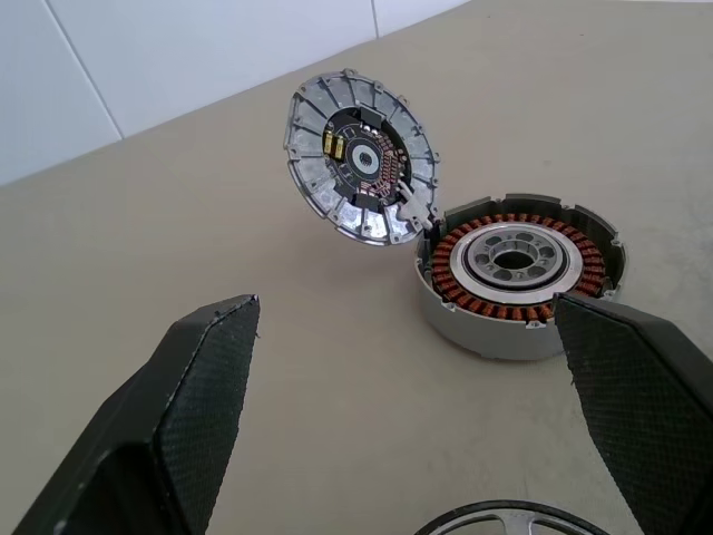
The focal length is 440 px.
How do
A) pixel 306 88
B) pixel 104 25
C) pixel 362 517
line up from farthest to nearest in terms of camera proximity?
pixel 104 25
pixel 306 88
pixel 362 517

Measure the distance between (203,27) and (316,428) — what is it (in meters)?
0.516

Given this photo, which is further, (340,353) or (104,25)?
(104,25)

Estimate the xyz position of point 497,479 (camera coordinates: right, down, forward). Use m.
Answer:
(0.050, 0.074, 0.156)

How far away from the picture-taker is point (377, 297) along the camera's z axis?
0.239 metres

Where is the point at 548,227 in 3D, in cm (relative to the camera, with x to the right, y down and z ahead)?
(9.5, -2.2, 21.7)

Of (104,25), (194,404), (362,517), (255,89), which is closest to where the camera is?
(194,404)

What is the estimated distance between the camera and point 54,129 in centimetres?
46.8

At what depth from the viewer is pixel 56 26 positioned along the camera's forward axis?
1.423 feet

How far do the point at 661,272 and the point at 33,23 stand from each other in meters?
0.566

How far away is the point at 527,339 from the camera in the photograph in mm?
177

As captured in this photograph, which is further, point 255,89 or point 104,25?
point 255,89

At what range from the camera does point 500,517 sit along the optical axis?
126 mm

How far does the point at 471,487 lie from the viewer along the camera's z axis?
6.13 inches

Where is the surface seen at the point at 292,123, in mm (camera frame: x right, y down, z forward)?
(-29, -67, 197)

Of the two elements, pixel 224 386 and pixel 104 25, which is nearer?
pixel 224 386

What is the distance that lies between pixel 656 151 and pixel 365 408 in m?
0.266

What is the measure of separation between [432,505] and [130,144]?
1.691ft

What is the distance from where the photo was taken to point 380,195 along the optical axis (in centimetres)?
22.0

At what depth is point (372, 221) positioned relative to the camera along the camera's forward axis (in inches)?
8.28

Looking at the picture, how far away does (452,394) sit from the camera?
186 millimetres

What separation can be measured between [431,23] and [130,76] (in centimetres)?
43.8

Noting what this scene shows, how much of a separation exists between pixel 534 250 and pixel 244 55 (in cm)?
49.8
